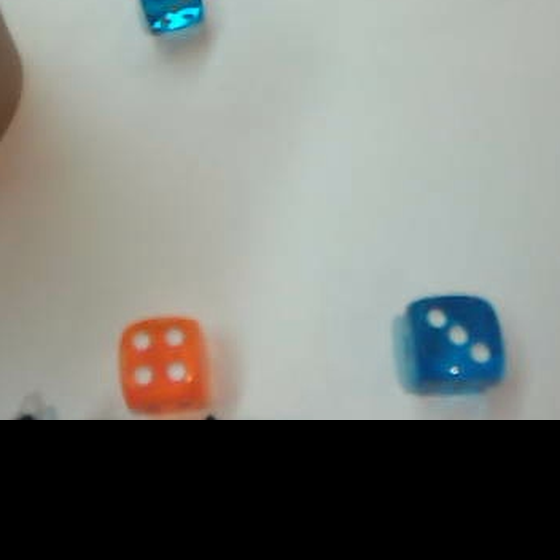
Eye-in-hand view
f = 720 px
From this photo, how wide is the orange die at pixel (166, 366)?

1.2 cm

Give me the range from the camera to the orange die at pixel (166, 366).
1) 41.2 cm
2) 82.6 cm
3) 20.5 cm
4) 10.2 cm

4

